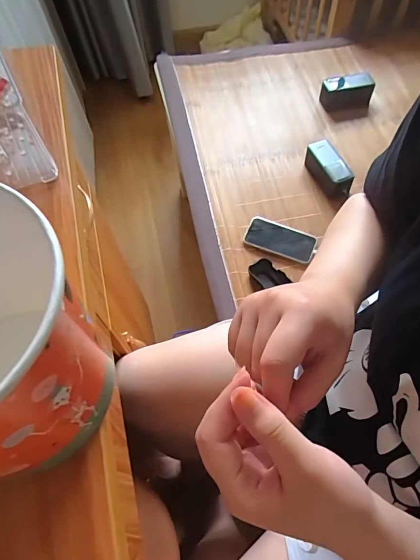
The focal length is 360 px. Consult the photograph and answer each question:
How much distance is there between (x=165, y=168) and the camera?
5.224 feet

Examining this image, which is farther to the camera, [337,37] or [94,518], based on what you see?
[337,37]

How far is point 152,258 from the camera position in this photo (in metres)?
1.326

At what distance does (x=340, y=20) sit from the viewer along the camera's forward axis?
1207 mm

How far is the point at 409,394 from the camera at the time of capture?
28.2 cm

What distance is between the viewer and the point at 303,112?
1021 mm

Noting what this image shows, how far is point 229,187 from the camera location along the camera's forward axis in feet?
2.916

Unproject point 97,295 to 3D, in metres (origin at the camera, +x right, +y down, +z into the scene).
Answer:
(-0.148, 0.026, 0.509)

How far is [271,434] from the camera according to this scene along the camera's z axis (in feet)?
0.592

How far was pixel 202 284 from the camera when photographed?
127.6cm

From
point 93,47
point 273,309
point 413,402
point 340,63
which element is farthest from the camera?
point 93,47

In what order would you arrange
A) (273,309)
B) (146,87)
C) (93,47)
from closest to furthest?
(273,309)
(93,47)
(146,87)

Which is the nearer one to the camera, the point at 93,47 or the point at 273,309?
the point at 273,309

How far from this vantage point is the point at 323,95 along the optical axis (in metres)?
1.020

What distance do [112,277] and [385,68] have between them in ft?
2.968

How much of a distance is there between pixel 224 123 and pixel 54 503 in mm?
915

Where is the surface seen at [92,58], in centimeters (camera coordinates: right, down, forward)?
(-41.6, -79.3, 156.5)

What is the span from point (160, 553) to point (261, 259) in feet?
1.751

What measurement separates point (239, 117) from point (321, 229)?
393 mm

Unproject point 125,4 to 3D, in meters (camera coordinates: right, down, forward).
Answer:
(-0.267, -0.896, 1.436)

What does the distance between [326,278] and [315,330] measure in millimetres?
94

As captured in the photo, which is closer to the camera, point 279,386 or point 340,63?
point 279,386

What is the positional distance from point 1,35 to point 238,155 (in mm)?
499
